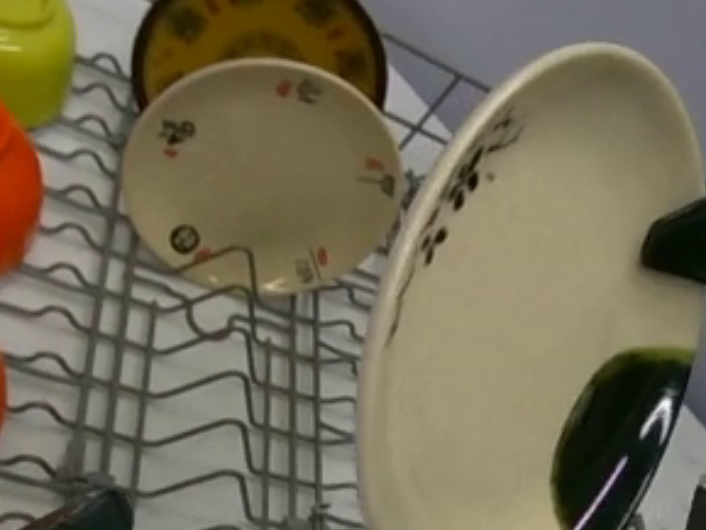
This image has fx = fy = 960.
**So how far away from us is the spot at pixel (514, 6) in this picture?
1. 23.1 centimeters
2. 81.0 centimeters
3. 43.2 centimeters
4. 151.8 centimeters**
2

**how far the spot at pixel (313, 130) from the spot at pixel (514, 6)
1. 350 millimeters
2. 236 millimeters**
1

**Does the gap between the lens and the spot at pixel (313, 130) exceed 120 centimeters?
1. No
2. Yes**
1

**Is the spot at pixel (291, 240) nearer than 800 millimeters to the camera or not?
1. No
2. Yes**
2

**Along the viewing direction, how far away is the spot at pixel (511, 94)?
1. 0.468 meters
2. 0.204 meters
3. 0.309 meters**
2

